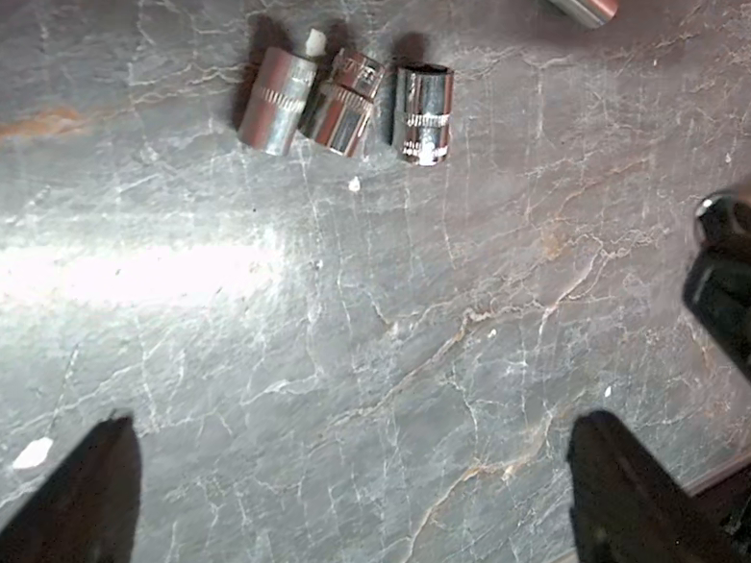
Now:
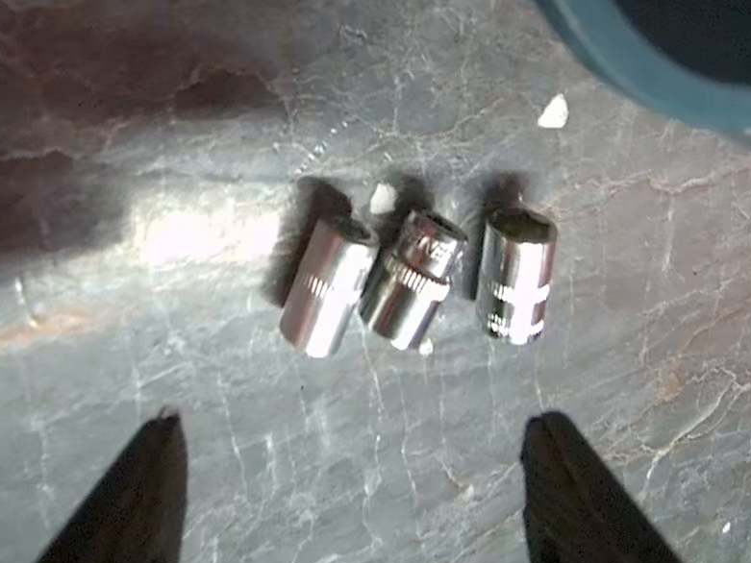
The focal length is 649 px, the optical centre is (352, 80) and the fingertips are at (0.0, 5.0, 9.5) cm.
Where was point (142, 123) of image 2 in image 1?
out of view
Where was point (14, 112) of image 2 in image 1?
out of view
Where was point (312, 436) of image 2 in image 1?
[263, 258]
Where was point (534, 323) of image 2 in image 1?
[440, 146]
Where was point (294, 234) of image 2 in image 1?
[246, 65]
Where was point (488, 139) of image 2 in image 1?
[396, 1]
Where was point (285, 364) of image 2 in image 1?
[240, 186]
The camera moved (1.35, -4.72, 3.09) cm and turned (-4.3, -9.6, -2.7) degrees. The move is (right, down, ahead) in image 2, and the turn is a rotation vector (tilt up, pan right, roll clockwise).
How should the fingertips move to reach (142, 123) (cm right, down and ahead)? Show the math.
Same point in image 1: out of view, so can't triangulate
Depth by eye ≈ 11.7 cm
Right of the camera = (x − centre x) × depth ÷ focal length = (142 − 352) × 11.7 ÷ 649 = -3.8 cm
Down from the camera = (y − centre y) × depth ÷ focal length = (123 − 80) × 11.7 ÷ 649 = 0.8 cm
Offset = (right, down, depth) − fingertips = (-3.8, 0.8, 11.7) − (0.0, 5.0, 9.5) = (-3.8, -4.2, 2.2) cm
Would closing now pinch that exact spot? no
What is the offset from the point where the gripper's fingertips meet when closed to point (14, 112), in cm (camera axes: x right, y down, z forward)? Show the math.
Same point in image 1: out of view, so can't triangulate
Depth by eye ≈ 10.8 cm
Right of the camera = (x − centre x) × depth ÷ focal length = (14 − 352) × 10.8 ÷ 649 = -5.6 cm
Down from the camera = (y − centre y) × depth ÷ focal length = (112 − 80) × 10.8 ÷ 649 = 0.5 cm
Offset = (right, down, depth) − fingertips = (-5.6, 0.5, 10.8) − (0.0, 5.0, 9.5) = (-5.6, -4.5, 1.3) cm
Would closing now pinch that exact spot? no
